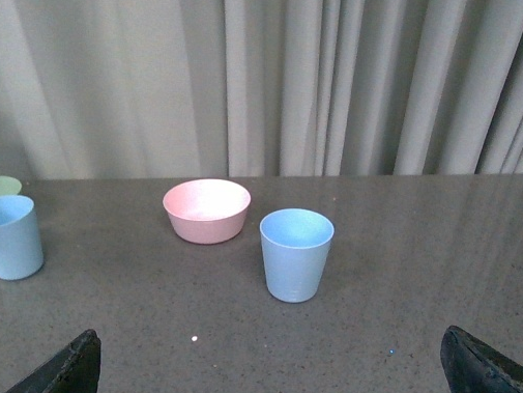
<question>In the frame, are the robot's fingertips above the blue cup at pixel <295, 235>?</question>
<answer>no</answer>
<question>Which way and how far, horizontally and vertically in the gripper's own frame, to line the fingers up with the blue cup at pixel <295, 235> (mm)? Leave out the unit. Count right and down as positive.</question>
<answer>60, 157</answer>
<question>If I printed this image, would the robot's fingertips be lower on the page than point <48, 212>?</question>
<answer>yes</answer>
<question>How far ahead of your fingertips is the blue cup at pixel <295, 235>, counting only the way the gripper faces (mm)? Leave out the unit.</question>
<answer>340</answer>
